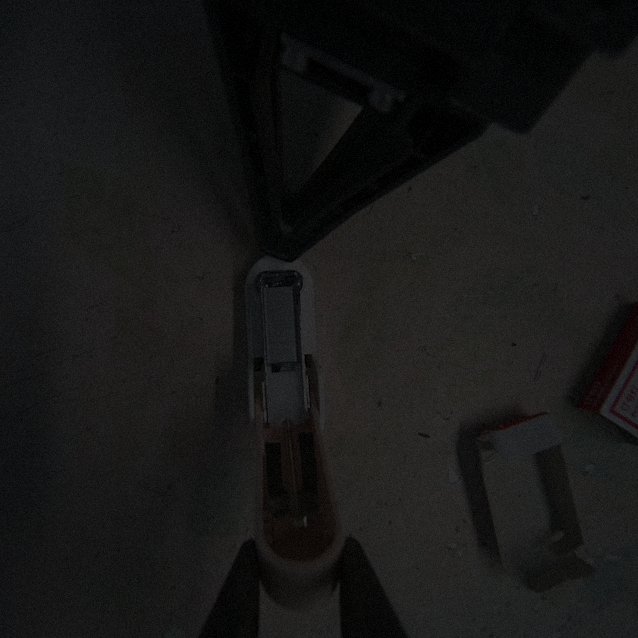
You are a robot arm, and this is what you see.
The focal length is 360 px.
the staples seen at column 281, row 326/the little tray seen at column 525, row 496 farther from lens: The little tray
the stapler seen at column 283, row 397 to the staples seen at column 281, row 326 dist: 24mm
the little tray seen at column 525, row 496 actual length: 67mm
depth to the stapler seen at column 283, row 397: 129mm
